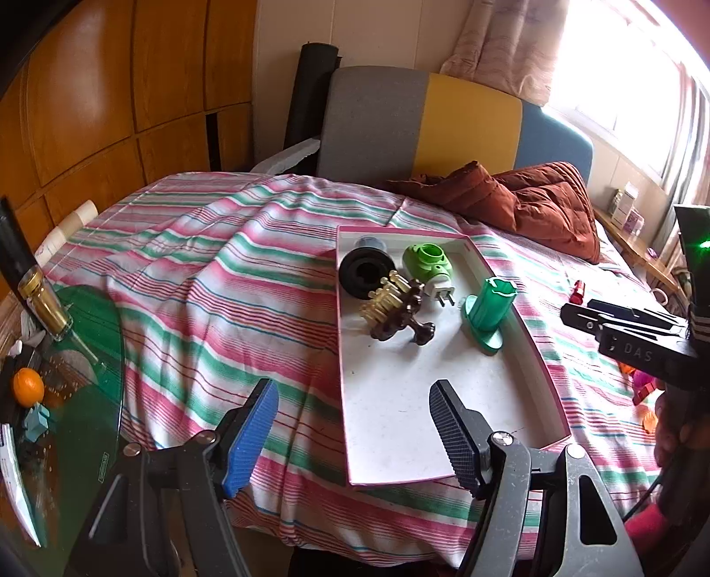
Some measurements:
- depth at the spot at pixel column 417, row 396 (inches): 8.5
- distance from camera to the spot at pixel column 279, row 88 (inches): 39.6
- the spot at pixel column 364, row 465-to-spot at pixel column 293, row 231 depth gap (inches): 8.4
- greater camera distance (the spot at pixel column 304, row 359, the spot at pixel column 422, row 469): spot at pixel column 304, row 359
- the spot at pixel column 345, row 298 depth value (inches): 11.4
